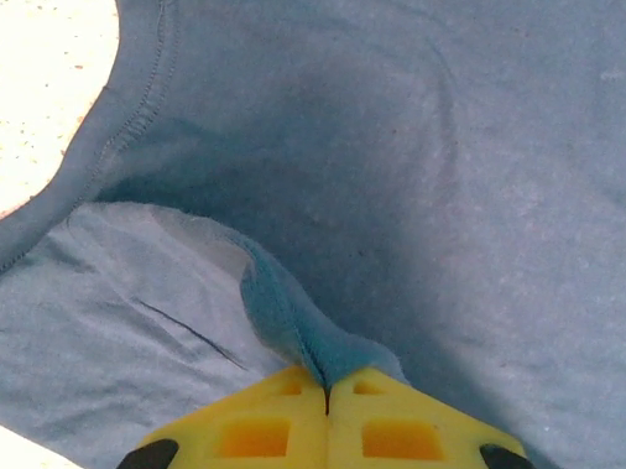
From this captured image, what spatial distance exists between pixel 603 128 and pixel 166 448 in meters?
0.256

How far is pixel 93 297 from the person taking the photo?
21.4 cm

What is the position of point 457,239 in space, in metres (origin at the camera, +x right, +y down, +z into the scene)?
(0.071, 0.002, 0.236)

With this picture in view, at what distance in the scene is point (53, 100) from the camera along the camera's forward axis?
0.211m

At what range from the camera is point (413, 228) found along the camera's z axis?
9.17 inches

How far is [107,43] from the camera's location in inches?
8.32

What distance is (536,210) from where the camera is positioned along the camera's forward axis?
0.784 ft

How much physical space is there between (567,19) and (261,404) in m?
0.247

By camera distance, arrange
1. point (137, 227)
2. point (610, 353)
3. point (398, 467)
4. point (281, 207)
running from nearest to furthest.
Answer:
point (398, 467), point (137, 227), point (281, 207), point (610, 353)

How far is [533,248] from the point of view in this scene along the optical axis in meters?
0.240

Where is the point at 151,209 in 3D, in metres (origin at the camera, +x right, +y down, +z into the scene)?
(-0.066, -0.010, 0.198)

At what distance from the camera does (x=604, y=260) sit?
245 mm

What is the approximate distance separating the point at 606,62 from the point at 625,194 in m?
0.068

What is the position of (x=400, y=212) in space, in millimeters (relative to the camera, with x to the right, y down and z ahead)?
(42, -11, 232)

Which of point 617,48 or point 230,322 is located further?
point 617,48

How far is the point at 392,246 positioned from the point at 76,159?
0.494 ft

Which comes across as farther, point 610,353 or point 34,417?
point 610,353

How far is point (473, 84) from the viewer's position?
230 mm

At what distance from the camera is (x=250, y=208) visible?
0.734 ft

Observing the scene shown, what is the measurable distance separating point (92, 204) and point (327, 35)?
0.130m

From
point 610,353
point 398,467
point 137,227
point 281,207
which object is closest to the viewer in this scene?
point 398,467

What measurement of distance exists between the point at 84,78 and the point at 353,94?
121 millimetres
